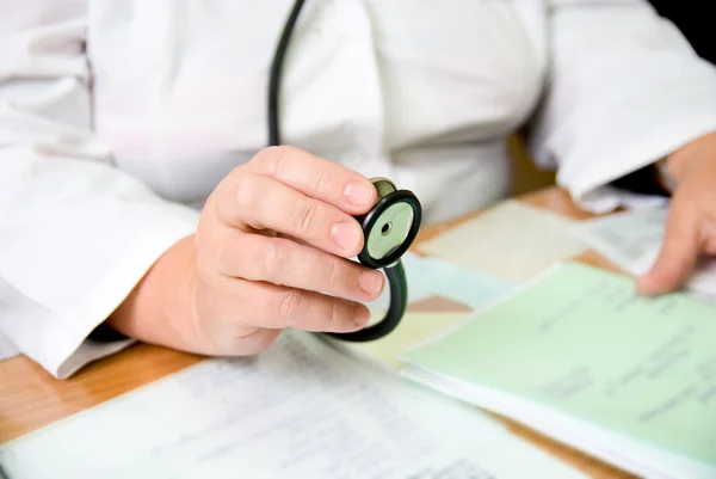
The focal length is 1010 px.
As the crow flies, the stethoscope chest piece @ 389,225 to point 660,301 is twelve inches.
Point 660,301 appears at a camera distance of thirty inches.
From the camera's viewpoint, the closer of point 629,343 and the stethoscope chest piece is the stethoscope chest piece.
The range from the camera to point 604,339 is twenty-eight inches.
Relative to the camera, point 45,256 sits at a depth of twenty-eight inches.
